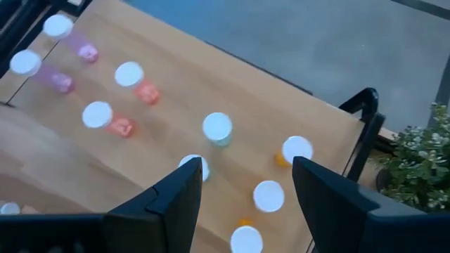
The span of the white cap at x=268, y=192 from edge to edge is 0.027 m.
